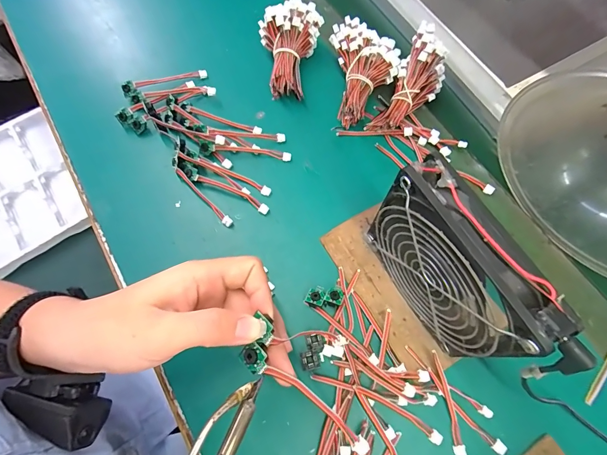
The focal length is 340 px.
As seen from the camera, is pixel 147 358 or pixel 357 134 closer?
pixel 147 358

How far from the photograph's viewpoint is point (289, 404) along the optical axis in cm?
25.8

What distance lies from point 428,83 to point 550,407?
302mm

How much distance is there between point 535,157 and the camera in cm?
29.0

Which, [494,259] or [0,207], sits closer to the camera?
[494,259]

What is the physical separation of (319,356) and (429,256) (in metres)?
0.119

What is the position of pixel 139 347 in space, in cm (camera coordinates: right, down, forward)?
(-8.3, 6.0, 17.0)

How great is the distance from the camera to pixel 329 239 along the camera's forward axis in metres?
0.303

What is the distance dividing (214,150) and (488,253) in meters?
0.253

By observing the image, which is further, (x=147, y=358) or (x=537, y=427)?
(x=537, y=427)

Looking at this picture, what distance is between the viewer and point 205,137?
0.322m

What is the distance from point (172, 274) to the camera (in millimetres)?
192

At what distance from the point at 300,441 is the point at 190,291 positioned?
151mm

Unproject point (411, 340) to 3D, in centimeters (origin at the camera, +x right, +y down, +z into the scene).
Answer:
(8.8, 9.2, 27.5)

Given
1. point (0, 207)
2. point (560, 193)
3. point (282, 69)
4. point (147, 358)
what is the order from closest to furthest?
1. point (147, 358)
2. point (560, 193)
3. point (282, 69)
4. point (0, 207)

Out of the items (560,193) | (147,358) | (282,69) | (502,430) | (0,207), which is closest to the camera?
(147,358)

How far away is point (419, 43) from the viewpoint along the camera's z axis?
330mm

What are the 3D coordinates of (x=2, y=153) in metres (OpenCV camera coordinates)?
(-0.595, -0.146, 0.666)

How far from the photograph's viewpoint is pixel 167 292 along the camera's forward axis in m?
0.185

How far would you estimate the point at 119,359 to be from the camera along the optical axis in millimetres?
174

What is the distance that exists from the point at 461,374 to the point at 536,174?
0.596ft

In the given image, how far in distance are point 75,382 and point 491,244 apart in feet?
0.906

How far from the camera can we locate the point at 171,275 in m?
0.191
